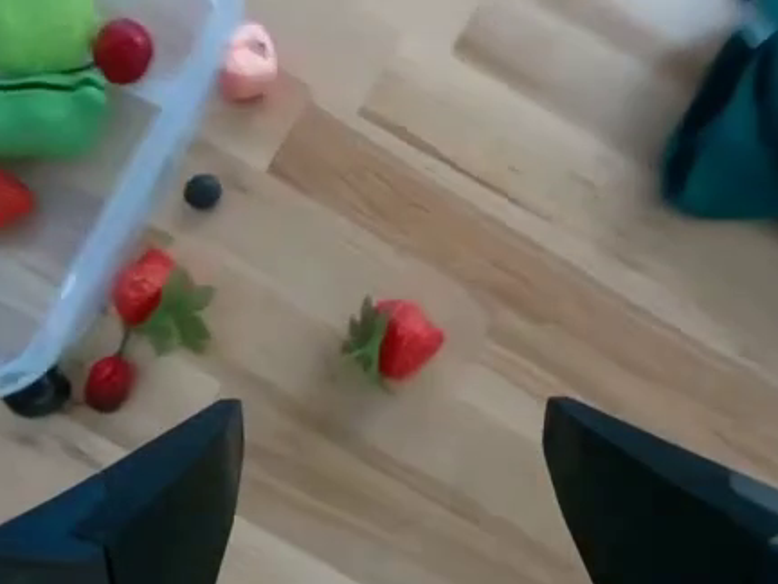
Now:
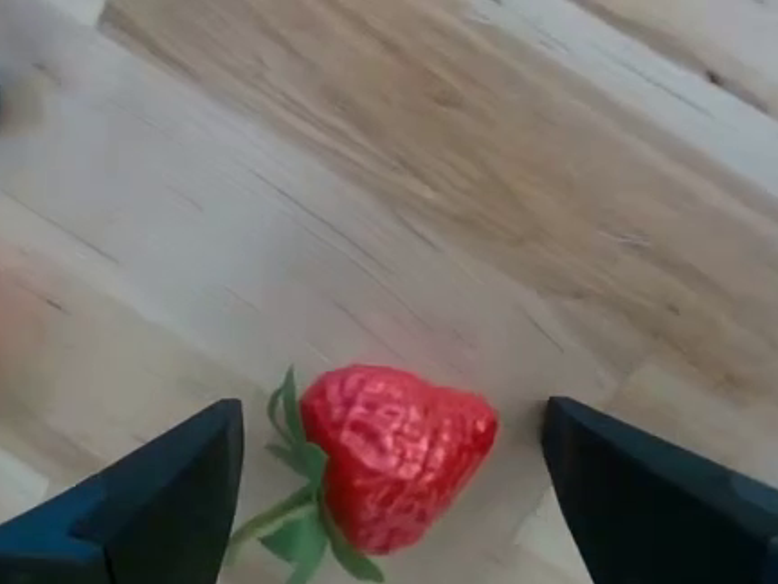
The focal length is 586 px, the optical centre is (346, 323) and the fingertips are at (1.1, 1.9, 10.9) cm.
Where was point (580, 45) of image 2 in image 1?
[467, 190]
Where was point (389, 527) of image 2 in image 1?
[411, 358]
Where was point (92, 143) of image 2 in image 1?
[262, 220]
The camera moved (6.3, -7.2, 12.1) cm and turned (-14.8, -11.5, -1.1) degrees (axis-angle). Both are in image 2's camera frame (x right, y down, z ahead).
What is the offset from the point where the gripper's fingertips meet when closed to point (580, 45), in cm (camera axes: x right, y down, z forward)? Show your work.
Match in image 1: (467, 190)
Lens distortion: too large to triangulate
Depth by eye ≈ 9.7 cm
Right of the camera = (x - centre x) · depth / focal length = (580 - 346) · 9.7 / 586 = 3.9 cm
Down from the camera = (y - centre y) · depth / focal length = (45 - 323) · 9.7 / 586 = -4.6 cm
From the fingertips = (right, down, depth) - fingertips = (3.9, -4.6, 9.7) - (1.1, 1.9, 10.9) = (2.8, -6.5, -1.2) cm
If I closed now, would that point be between the fingertips? no
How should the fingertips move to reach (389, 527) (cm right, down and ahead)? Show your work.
Match in image 1: (411, 358)
Lens distortion: small
Corrected for the turn = (411, 358) rotated by (14.8, 11.5, 1.1) degrees = (538, 205)
Shift in y = 205 - 527 = -322 px
Pixels from centre = 205 - 323 = -118 px
Depth = (focal length · move down - pixels from centre · move ahead) / shift = (586 · (-7.2) - (-118) · 12.1) / (-322) = (-4219.2 - (-1427.8)) / (-322) = -2791.4 / (-322) = 8.7 cm
Right of the camera = (x - centre x) · depth / focal length = (389 - 346) · 8.7 / 586 = 0.6 cm
Down from the camera = (y - centre y) · depth / focal length = (527 - 323) · 8.7 / 586 = 3.0 cm
From the fingertips = (right, down, depth) - fingertips = (0.6, 3.0, 8.7) - (1.1, 1.9, 10.9) = (-0.5, 1.1, -2.2) cm
If I closed now, would that point be between the fingertips? maybe
